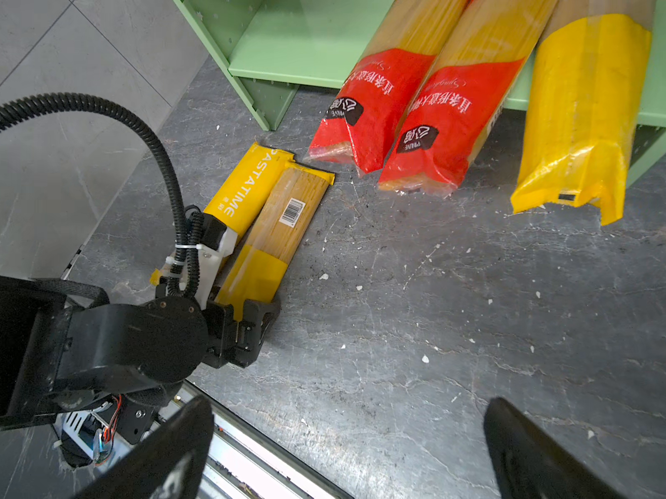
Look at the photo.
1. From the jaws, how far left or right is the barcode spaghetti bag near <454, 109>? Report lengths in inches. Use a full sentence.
The left/right gap between the gripper fingers and the barcode spaghetti bag near <454, 109> measures 3.1 inches right.
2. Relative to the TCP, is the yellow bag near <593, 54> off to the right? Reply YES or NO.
YES.
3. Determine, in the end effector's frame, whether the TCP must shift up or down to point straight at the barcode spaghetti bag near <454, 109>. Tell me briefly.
Shift up.
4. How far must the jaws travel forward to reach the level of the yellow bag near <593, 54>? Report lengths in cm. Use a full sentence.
Counting only the direction the gripper points, the yellow bag near <593, 54> is ahead of the jaw tips by 18.8 centimetres.
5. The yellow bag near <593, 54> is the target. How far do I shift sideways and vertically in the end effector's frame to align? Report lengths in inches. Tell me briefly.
It's 7.1 inches right and 4.6 inches up.
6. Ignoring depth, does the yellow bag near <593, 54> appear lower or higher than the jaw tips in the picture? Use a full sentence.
In the picture, the yellow bag near <593, 54> appears higher than the jaw tips.
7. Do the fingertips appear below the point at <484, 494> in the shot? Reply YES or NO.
NO.
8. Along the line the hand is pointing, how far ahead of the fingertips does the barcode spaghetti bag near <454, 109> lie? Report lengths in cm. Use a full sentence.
The remaining forward travel before the fingers are even with the barcode spaghetti bag near <454, 109> is 18.5 centimetres.
